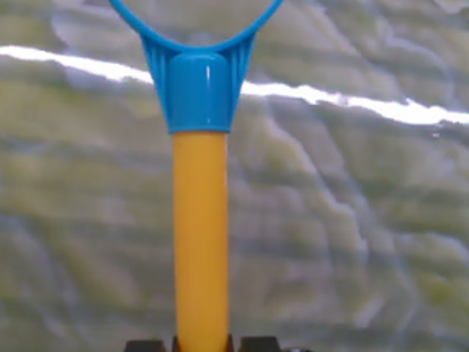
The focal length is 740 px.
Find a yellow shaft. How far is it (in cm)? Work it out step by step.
Pixel: (201, 190)
Edges: (174, 253), (227, 252)
Span in pixels = sqrt((227 - 174)^2 + (253 - 252)^2) = 53 px
Actual span: about 1.1 cm
Distance from the camera = focal length * actual span / span in pixels = 740 * 1.1 / 53 = 15.4 cm
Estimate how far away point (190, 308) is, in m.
0.156
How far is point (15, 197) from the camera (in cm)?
35.3
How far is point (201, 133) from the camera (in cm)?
15.9
